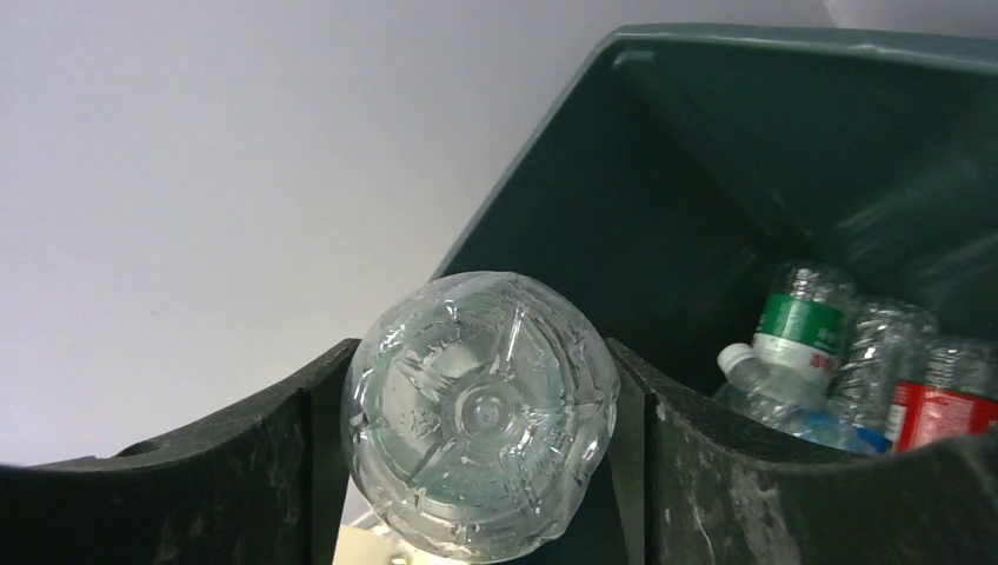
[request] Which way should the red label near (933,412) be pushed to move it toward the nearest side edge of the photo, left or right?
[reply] right
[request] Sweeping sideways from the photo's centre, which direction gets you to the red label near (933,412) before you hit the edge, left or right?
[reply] right
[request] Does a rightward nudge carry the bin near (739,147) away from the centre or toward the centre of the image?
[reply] away from the centre
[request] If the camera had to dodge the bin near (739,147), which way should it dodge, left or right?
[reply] left
